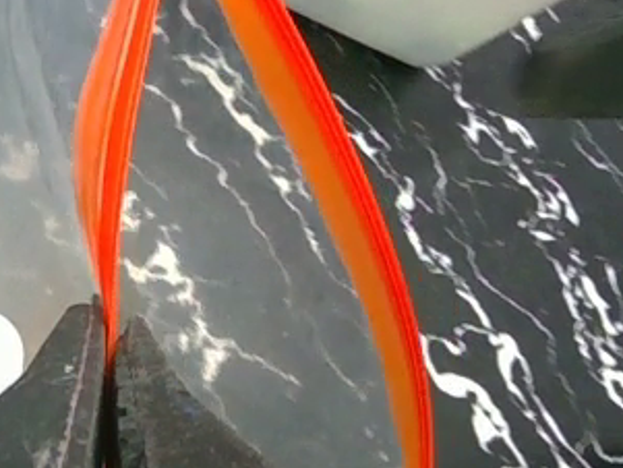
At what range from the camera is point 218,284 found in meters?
0.436

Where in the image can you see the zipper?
[131, 30]

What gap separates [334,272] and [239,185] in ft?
0.222

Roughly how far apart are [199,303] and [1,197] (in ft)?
0.349

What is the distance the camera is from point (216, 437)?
0.093 meters

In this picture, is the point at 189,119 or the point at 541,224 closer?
the point at 189,119

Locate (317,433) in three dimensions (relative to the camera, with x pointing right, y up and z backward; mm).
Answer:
(1, -95, -438)

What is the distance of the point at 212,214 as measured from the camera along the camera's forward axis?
44.8cm

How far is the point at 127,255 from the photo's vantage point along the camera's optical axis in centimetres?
41.2

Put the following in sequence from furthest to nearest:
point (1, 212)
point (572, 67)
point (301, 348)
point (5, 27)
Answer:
point (301, 348), point (5, 27), point (1, 212), point (572, 67)

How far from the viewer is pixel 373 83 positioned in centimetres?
54.5

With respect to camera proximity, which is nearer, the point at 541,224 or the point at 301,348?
the point at 301,348

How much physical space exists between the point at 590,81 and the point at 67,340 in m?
0.097

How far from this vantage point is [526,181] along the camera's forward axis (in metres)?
0.589

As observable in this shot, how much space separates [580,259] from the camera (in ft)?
1.935

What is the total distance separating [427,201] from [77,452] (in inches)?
17.70

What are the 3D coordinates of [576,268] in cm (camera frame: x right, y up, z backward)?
(15.5, -2.0, -58.6)

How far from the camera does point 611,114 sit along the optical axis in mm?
169
